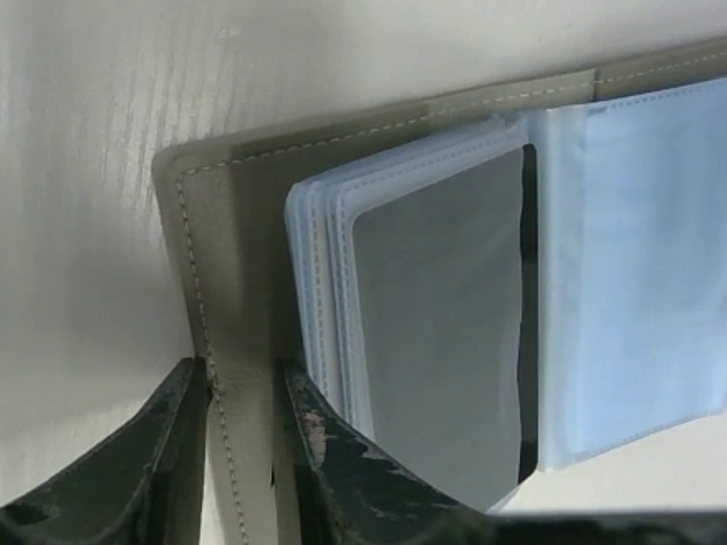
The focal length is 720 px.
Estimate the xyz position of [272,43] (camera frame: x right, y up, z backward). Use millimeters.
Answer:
(-18, 44, -137)

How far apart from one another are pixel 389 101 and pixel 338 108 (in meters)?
0.012

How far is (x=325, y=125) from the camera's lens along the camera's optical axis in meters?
0.147

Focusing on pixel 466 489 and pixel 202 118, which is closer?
pixel 202 118

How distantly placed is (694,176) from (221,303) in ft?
0.385

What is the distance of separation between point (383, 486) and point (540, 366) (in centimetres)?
10.8

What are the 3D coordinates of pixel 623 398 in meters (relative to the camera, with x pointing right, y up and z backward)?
(0.065, -0.032, -0.195)

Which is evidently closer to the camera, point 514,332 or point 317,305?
point 317,305

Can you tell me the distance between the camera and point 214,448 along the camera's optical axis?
0.155 metres

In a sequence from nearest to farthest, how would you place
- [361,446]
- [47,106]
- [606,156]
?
1. [361,446]
2. [47,106]
3. [606,156]

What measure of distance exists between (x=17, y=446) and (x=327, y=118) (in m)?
0.091

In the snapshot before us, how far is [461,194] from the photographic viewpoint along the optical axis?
6.15 inches

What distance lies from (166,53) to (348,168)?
0.140 ft

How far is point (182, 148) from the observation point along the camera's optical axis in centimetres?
13.4

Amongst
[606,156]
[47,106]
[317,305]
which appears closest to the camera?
[47,106]

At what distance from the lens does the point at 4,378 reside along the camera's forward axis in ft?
0.421

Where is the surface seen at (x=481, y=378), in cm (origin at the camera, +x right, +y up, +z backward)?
(2.6, -2.5, -17.2)

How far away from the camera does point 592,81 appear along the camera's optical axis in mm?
178

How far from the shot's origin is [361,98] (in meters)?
0.150

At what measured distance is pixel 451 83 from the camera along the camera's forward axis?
15.9 cm

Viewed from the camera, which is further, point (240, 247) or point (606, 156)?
point (606, 156)

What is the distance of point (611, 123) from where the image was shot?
0.170 metres

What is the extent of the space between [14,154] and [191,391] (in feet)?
0.173
